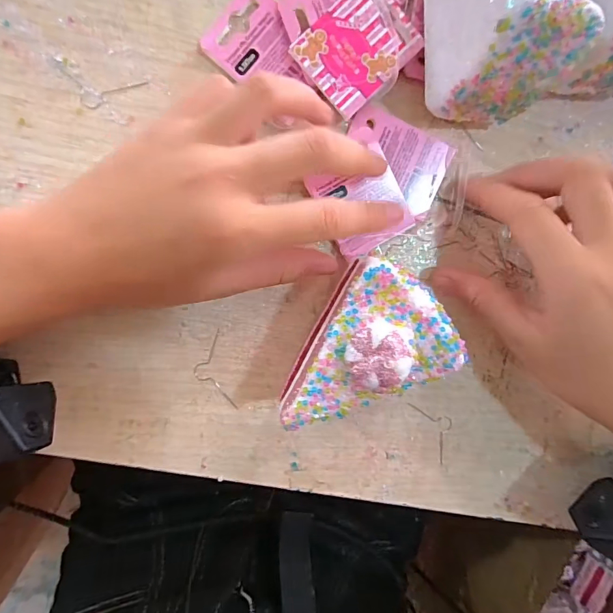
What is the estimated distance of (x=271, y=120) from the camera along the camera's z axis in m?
0.16

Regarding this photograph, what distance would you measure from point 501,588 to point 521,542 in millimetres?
43

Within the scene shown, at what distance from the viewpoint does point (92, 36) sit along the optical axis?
0.620ft

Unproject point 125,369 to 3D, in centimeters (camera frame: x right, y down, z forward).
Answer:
(-9.6, 3.3, 21.1)

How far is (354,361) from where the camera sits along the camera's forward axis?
0.17 metres

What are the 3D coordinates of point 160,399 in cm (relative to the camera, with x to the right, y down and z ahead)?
(-7.8, 5.0, 21.5)

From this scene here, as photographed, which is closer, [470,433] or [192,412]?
[192,412]

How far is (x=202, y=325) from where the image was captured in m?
0.21

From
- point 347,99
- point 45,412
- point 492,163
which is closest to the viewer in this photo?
point 45,412

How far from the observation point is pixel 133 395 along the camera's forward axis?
0.21 metres

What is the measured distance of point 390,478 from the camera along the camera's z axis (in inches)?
9.44

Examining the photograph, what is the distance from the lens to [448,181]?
22.4 centimetres

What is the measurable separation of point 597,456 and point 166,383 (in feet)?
0.89

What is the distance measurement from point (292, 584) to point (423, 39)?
347mm

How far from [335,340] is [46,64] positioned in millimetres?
192

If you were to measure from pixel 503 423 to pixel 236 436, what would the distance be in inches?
6.37

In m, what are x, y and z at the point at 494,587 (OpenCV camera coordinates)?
(0.173, 0.258, 0.377)

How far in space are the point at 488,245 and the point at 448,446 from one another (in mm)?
123

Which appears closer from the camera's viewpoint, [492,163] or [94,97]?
[94,97]

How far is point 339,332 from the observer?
17.4 cm

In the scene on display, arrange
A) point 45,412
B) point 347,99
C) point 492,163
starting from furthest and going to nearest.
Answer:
1. point 492,163
2. point 347,99
3. point 45,412

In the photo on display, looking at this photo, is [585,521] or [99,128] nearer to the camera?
[99,128]

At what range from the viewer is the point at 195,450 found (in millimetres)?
219
